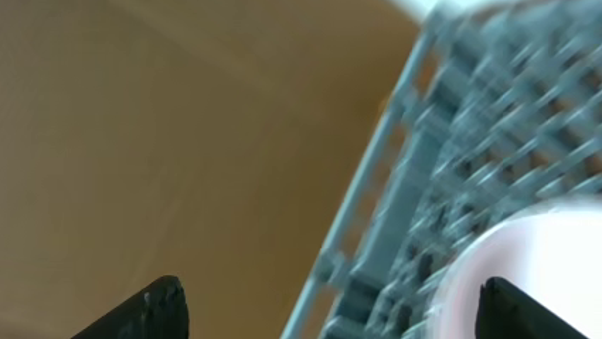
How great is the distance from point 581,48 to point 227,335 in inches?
21.20

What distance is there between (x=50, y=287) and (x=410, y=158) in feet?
1.416

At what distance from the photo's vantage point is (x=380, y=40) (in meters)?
0.682

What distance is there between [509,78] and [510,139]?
0.224ft

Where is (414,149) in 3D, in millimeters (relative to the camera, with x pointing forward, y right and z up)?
(500, 125, 22)

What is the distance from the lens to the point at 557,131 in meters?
0.395

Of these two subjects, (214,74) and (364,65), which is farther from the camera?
(364,65)

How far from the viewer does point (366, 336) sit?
1.571 feet

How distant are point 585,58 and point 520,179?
0.124 meters

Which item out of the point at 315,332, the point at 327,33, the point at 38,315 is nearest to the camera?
the point at 315,332

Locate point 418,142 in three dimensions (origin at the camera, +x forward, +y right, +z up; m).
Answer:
(0.501, 0.130, 0.030)

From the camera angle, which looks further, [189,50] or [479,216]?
[189,50]

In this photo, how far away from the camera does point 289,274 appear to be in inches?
26.06

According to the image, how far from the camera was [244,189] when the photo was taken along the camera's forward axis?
62.3 cm

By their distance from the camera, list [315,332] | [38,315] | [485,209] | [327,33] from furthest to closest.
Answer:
[327,33], [38,315], [315,332], [485,209]

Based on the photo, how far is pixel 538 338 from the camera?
67mm

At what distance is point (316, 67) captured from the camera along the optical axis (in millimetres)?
645

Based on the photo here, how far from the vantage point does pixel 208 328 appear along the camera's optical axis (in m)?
0.625

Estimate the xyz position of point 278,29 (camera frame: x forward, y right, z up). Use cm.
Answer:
(61.7, -3.0, 19.1)

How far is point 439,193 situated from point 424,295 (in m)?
0.109

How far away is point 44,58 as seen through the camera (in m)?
0.514

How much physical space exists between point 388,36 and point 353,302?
405 mm

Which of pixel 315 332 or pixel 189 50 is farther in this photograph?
pixel 189 50
